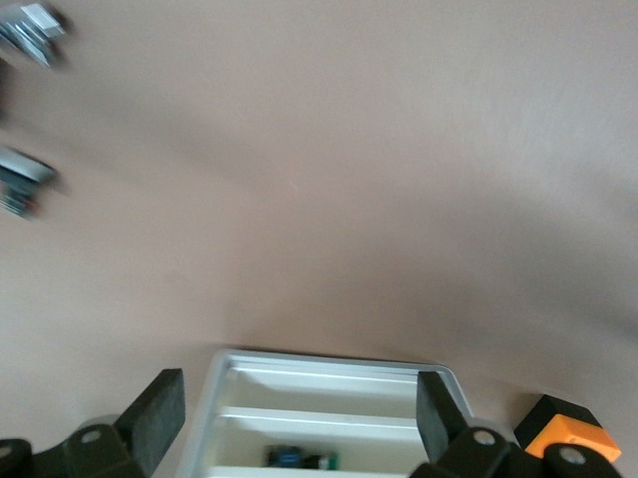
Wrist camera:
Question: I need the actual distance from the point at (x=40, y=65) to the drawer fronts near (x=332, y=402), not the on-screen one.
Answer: Around 46.3cm

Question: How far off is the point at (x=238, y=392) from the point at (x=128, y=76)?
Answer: Around 35.8cm

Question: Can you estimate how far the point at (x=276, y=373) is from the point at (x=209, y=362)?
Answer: Around 9.2cm

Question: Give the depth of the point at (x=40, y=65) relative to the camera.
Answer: Around 35.9cm

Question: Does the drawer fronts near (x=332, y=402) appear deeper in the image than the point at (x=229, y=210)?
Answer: Yes

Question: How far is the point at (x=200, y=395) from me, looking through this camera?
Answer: Around 51.6cm

